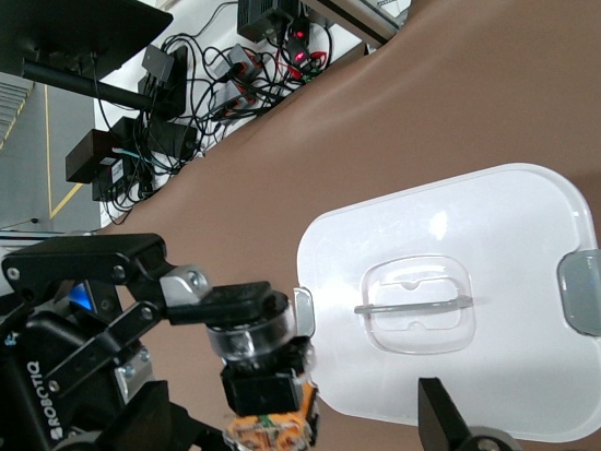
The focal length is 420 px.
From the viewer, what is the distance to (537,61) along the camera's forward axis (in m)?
0.497

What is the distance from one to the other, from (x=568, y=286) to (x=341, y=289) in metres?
0.238

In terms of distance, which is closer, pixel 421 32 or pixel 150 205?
pixel 421 32

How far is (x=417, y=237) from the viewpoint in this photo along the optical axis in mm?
422

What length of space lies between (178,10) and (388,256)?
1005 millimetres

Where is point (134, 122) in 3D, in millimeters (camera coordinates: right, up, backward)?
(-469, 292, -1228)

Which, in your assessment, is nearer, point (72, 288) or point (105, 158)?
point (72, 288)

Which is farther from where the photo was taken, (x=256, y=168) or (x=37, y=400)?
(x=256, y=168)

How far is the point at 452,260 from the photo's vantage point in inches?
15.57

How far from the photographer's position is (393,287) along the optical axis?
44.2cm

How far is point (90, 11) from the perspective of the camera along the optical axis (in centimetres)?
89.1

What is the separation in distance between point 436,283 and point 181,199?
2.601 feet

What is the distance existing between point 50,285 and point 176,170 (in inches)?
35.86

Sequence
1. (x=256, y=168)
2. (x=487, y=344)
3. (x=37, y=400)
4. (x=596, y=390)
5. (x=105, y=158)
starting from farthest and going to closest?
1. (x=105, y=158)
2. (x=256, y=168)
3. (x=487, y=344)
4. (x=596, y=390)
5. (x=37, y=400)

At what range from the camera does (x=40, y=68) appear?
1.027 meters

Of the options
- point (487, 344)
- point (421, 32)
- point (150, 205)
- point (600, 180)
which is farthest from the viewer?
point (150, 205)

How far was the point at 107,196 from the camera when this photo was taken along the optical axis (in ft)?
4.540

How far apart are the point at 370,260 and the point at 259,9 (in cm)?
57.7

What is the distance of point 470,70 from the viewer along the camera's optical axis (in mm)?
555

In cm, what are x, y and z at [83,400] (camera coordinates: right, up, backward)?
(-11.5, -9.3, -22.6)

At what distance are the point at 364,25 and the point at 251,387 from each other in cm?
54.2

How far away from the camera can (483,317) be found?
0.372 metres

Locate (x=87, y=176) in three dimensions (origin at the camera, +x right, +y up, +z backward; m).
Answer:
(-0.693, 0.160, -1.414)
